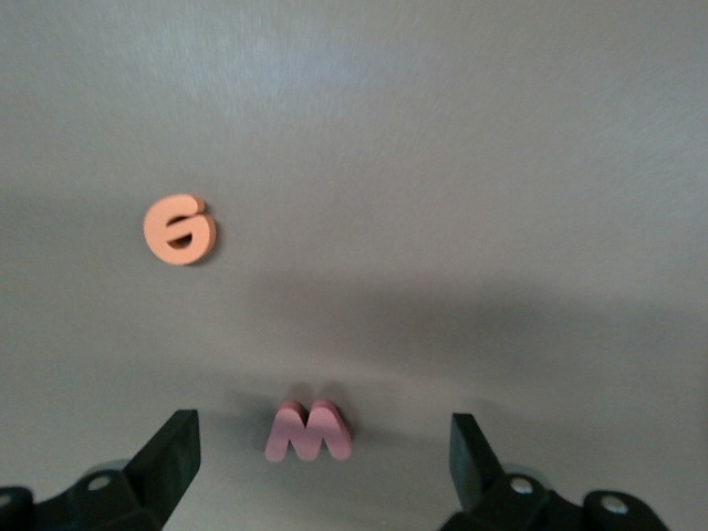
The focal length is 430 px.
real distance the surface at x=134, y=273 to the surface at x=517, y=261 - 15.3 cm.
real distance the surface at x=77, y=450 to the surface at x=155, y=367 - 5.5 cm.
real distance the surface at x=476, y=377 to the surface at x=326, y=489 - 8.2 cm.
the surface at x=282, y=21 distance to camera - 15.5 cm.
